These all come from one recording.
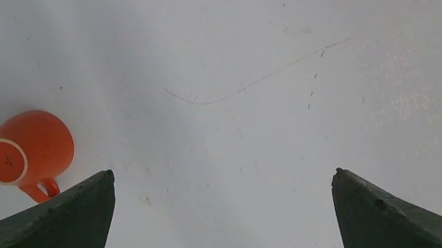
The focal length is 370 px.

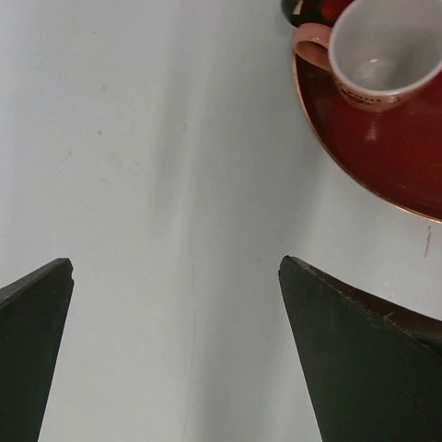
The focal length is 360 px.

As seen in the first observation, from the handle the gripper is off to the right.
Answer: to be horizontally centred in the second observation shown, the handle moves left.
